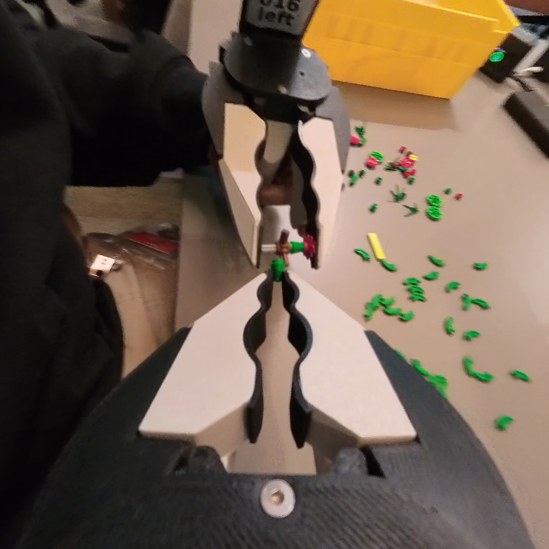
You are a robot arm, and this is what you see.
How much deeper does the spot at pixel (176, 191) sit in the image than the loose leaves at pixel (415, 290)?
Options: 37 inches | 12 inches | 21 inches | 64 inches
21 inches
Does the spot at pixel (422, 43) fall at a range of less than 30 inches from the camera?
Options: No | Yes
Yes
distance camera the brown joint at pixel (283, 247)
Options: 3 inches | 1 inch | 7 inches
7 inches
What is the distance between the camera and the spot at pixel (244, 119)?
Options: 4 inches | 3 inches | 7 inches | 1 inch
7 inches
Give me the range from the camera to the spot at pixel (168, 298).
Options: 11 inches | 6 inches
11 inches
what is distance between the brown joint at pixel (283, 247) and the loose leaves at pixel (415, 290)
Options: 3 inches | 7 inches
7 inches
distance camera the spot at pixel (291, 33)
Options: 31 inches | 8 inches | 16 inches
8 inches
